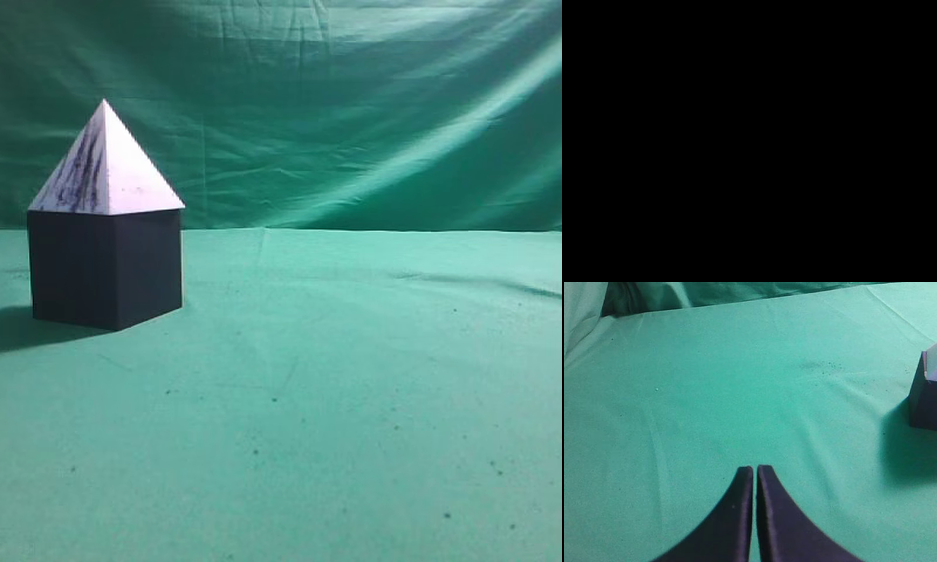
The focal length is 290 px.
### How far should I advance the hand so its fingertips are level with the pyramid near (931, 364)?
19.8 cm more.

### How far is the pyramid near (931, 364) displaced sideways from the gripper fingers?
Approximately 18.4 cm to the right.

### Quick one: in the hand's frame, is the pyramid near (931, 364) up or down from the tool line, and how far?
Estimate: 1.2 cm up.

